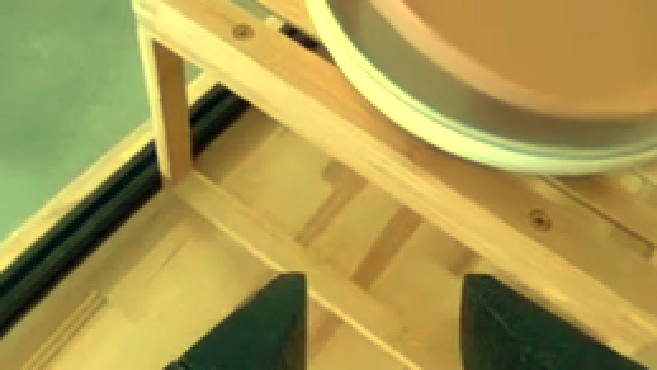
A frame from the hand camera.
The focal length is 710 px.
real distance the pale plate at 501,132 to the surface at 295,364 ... 178 millimeters
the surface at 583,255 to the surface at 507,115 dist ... 58 millimeters
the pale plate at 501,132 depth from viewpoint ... 246 millimeters
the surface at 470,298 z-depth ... 101 millimeters
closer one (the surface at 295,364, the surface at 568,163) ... the surface at 295,364
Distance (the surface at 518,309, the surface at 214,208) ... 355 millimeters
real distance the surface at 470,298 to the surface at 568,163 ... 161 millimeters
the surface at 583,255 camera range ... 253 millimeters
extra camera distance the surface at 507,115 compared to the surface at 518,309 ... 156 millimeters
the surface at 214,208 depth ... 434 millimeters
